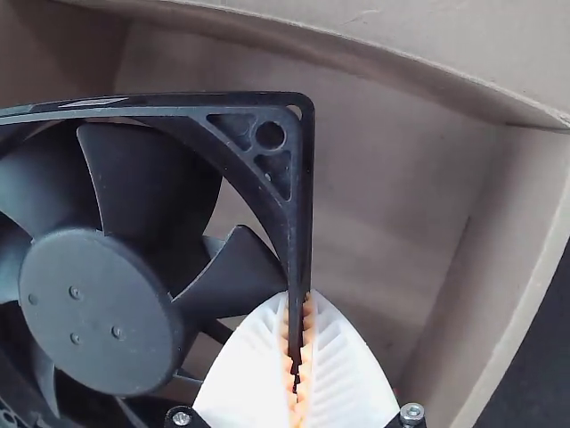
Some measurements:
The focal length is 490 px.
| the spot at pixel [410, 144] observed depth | 7.0 in. |
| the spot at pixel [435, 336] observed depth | 6.7 in. |
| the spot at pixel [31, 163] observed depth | 4.8 in. |
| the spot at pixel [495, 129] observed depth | 6.6 in. |
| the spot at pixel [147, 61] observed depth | 7.7 in. |
